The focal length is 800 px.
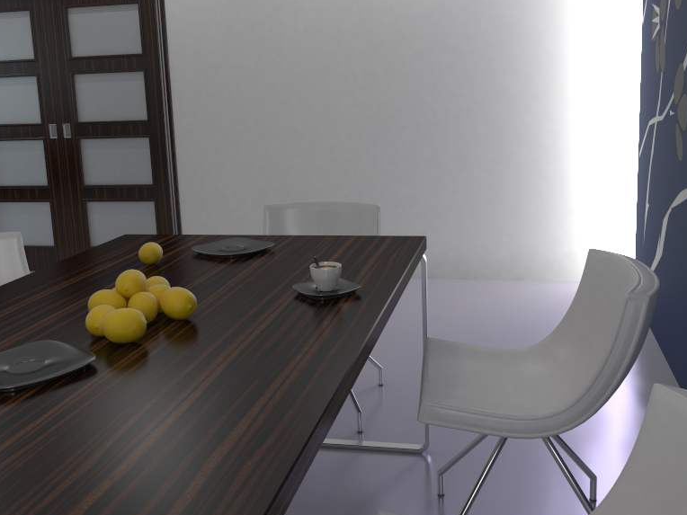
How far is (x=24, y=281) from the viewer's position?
230 centimetres

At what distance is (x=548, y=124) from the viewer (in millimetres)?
4879

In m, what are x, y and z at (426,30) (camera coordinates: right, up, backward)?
(0.52, 1.41, -4.91)

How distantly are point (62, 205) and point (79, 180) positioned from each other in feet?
0.79

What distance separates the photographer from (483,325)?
4.26m

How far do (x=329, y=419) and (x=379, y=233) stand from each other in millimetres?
2000

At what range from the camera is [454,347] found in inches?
96.3

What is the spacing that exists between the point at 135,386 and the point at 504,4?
13.1 feet

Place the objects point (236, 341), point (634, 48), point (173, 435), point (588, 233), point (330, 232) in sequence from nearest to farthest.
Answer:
1. point (173, 435)
2. point (236, 341)
3. point (330, 232)
4. point (634, 48)
5. point (588, 233)

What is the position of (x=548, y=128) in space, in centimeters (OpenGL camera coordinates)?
(126, 80, -489)

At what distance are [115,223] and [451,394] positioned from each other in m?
4.08

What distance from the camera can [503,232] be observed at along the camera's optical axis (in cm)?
509

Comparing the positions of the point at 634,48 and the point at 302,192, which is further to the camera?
the point at 302,192

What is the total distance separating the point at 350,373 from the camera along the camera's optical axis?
59.9 inches

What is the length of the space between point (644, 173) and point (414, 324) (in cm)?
148

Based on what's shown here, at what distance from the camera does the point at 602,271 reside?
228 centimetres

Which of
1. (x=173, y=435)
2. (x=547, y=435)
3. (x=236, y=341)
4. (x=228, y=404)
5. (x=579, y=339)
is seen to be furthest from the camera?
(x=579, y=339)

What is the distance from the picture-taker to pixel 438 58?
4.93 m

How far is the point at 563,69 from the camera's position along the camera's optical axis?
4793mm

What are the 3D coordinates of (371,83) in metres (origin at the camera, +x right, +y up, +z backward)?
(0.18, 1.11, -5.06)

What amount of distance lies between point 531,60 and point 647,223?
1.28 m

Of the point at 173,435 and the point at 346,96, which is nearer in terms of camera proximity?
the point at 173,435

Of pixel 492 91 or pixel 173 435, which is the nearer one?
pixel 173 435
